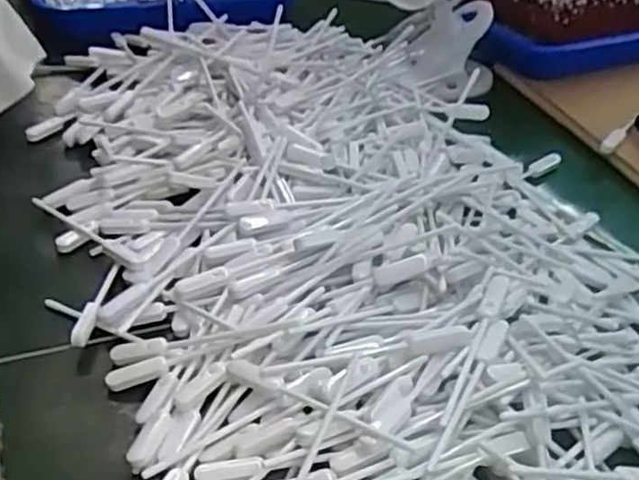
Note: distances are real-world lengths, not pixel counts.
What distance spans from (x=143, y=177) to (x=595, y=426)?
1.456 feet

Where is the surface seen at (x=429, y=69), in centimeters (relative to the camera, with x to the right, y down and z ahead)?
(13.3, -20.1, 91.6)

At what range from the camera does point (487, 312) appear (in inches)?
19.79

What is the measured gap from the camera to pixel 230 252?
0.581 meters

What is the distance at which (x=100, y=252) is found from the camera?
608 mm

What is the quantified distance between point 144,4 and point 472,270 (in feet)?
2.137

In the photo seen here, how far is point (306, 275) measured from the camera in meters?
0.548

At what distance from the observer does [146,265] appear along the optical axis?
0.585 m

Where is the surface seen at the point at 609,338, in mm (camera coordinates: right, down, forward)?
(212, 74, 520)

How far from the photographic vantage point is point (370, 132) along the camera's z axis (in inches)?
28.52

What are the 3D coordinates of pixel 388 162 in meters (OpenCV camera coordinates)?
(0.065, -0.069, 0.692)

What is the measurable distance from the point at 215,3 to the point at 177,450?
2.472 feet

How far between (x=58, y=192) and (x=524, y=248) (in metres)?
0.425

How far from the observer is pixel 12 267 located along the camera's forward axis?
661 millimetres

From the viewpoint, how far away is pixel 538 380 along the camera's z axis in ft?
1.493

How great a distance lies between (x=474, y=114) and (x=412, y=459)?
0.446 meters

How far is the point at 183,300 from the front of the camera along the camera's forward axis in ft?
1.766

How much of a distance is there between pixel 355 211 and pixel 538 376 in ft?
0.692
